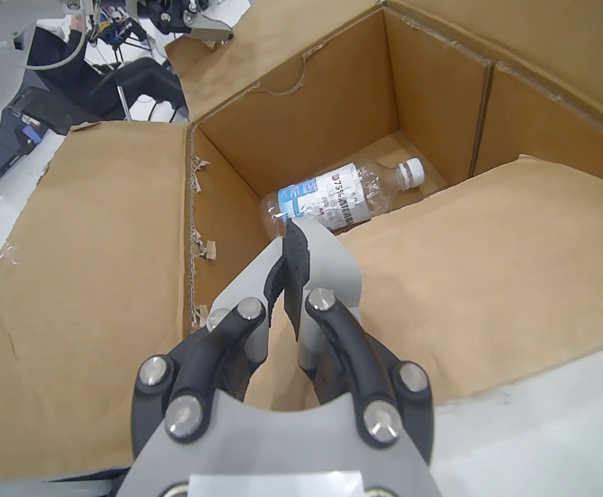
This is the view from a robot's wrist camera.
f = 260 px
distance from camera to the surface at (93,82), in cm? 134.1
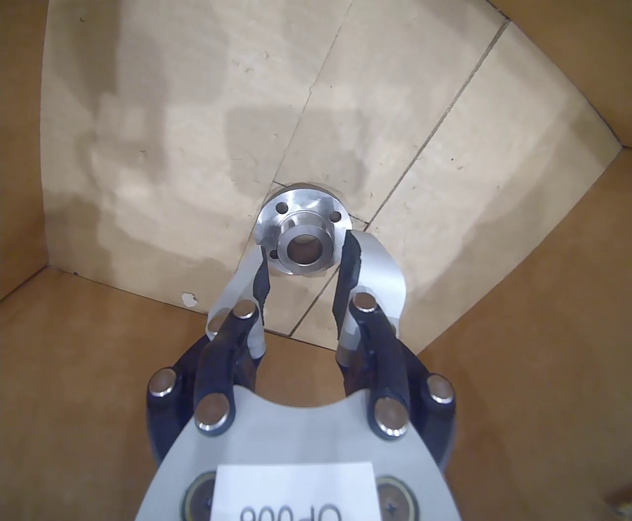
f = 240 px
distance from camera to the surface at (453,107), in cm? 10.6
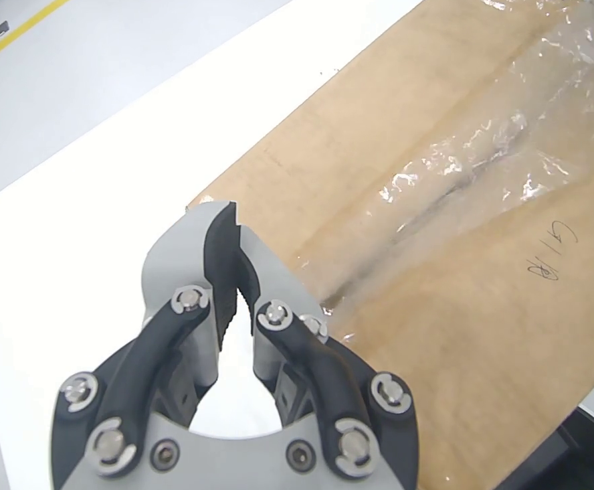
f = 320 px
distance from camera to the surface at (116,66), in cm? 130.9
